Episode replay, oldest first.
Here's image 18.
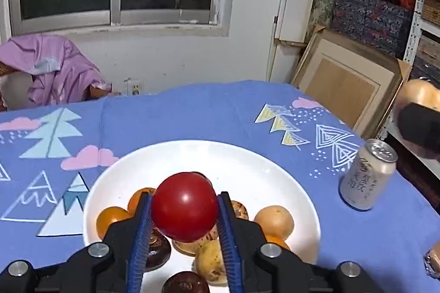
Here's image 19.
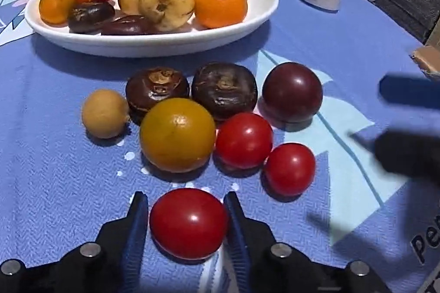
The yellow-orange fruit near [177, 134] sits one hundred nineteen millimetres from the camera.
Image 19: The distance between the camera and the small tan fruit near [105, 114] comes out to one hundred thirty-nine millimetres.
